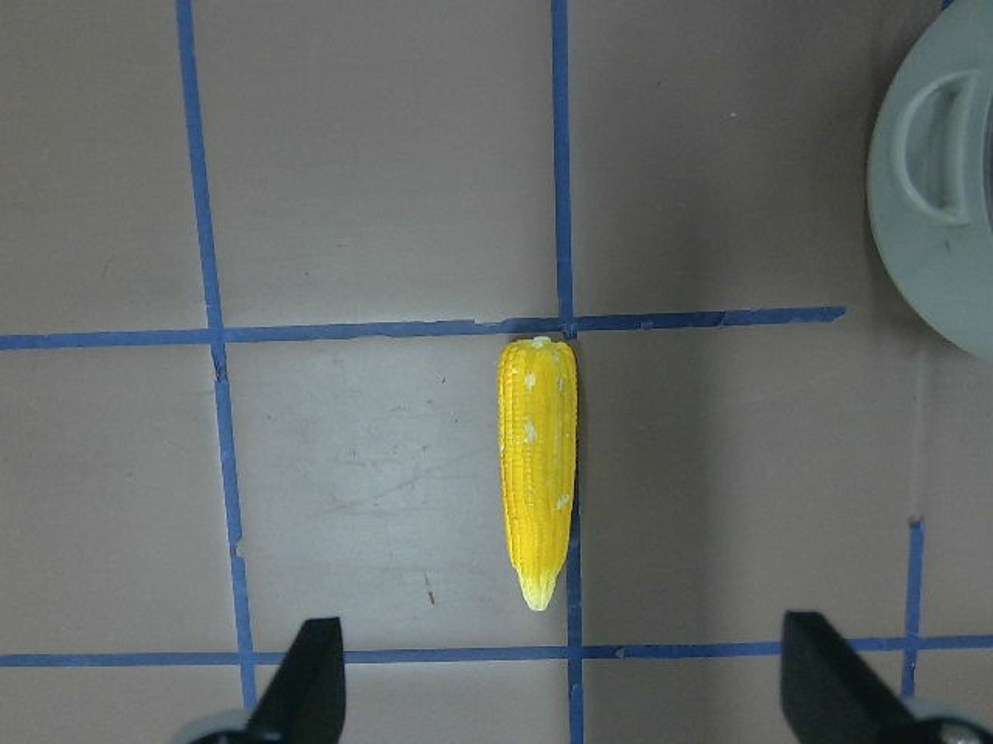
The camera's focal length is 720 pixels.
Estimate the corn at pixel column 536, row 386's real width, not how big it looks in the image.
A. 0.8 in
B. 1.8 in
B
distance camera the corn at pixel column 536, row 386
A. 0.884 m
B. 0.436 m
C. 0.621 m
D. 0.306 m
B
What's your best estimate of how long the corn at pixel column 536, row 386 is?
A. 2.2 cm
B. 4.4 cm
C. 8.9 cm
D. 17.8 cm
D
